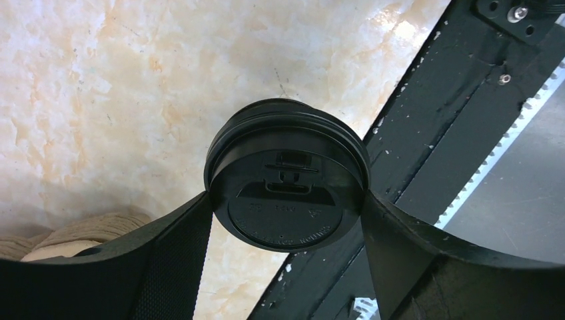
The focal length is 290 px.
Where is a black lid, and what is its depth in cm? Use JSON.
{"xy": [287, 168], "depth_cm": 12.6}
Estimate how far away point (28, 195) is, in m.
0.31
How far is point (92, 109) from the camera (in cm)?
27.8
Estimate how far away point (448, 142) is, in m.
0.29
